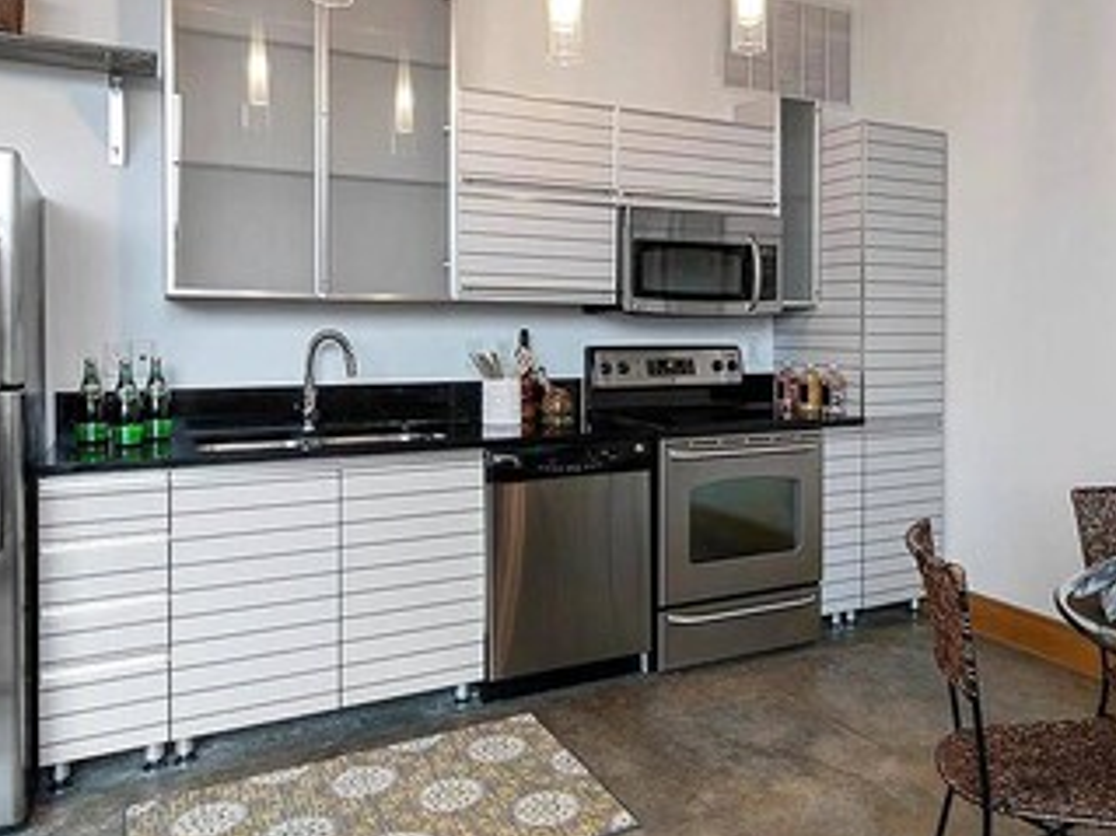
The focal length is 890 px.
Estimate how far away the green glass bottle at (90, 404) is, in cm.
301.4
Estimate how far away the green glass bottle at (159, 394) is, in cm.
315.8
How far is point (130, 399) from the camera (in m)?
3.09
